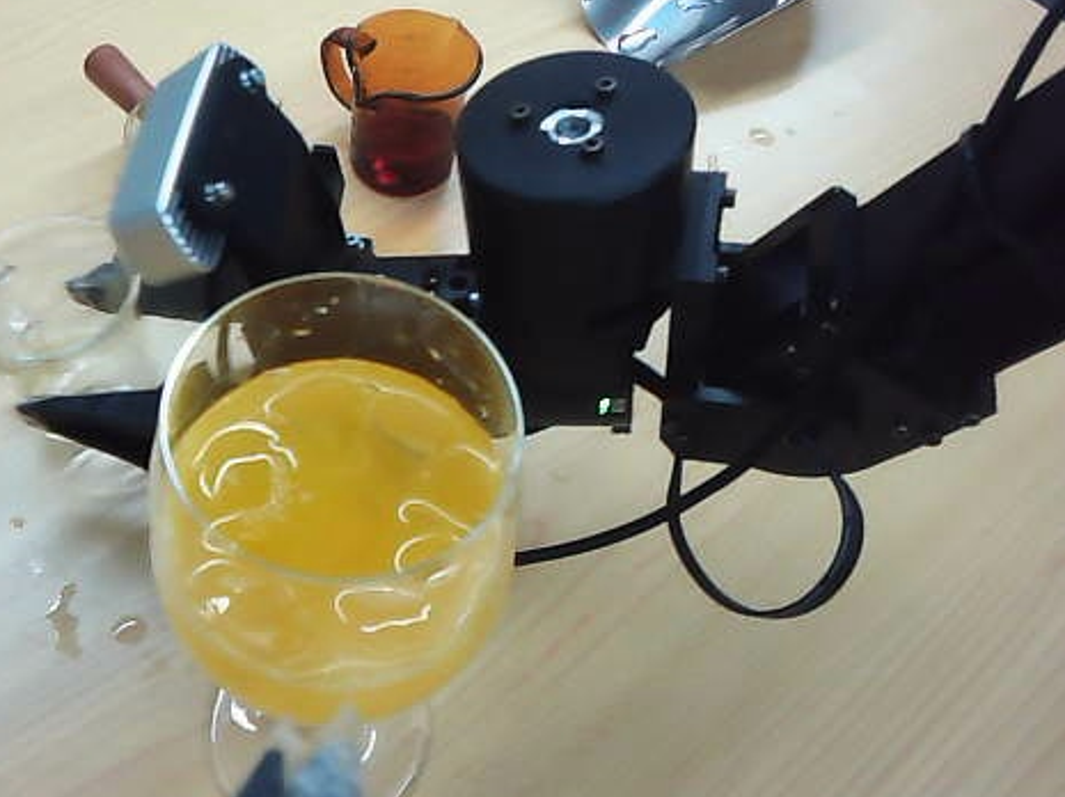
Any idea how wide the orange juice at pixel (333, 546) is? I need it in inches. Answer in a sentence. The real width of the orange juice at pixel (333, 546) is roughly 2.8 in.
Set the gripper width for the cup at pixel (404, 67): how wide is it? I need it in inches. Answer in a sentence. To grasp the cup at pixel (404, 67), the gripper must open about 2.2 in.
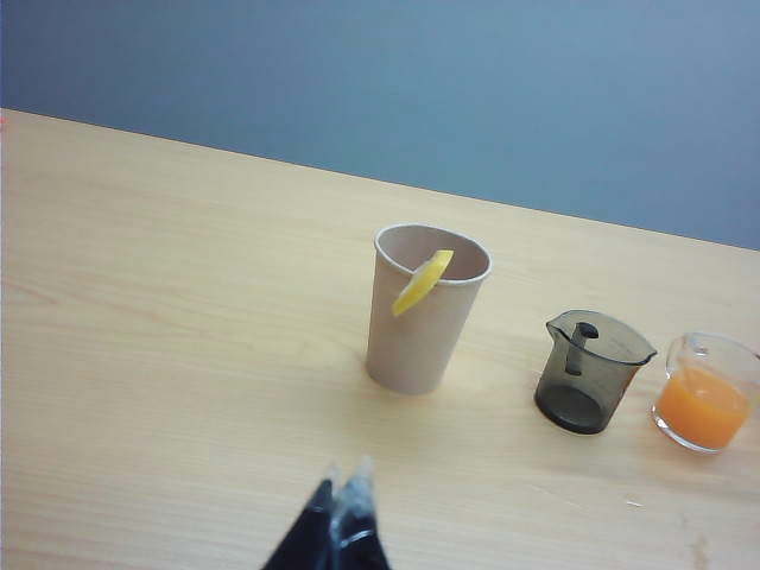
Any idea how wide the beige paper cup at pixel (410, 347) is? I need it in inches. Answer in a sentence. The real width of the beige paper cup at pixel (410, 347) is roughly 2.3 in.
